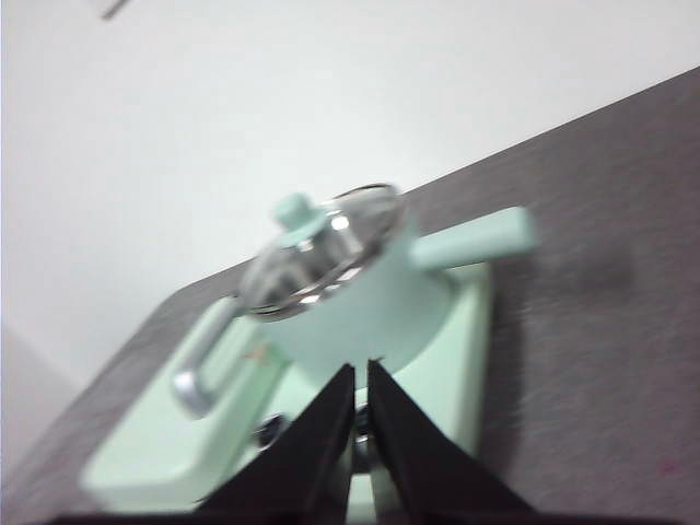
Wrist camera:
[request] Estimate the camera's range to the steamer seen at (x=366, y=307).
[reply] Roughly 336 mm.
[request] Estimate the camera's range to the spot at (x=668, y=329).
[reply] Roughly 327 mm.
[request] Estimate the camera's range to the spot at (x=251, y=105).
[reply] Roughly 806 mm.
[request] Estimate the camera's range to the spot at (x=616, y=16).
[reply] Roughly 597 mm.
[request] Estimate the camera's range to the spot at (x=89, y=220).
[reply] Roughly 1072 mm.
[request] Estimate the camera's range to the spot at (x=195, y=148).
[reply] Roughly 885 mm.
[request] quick q: the spot at (x=516, y=455) farther from cam than the spot at (x=149, y=158)? True or false?
[reply] False.
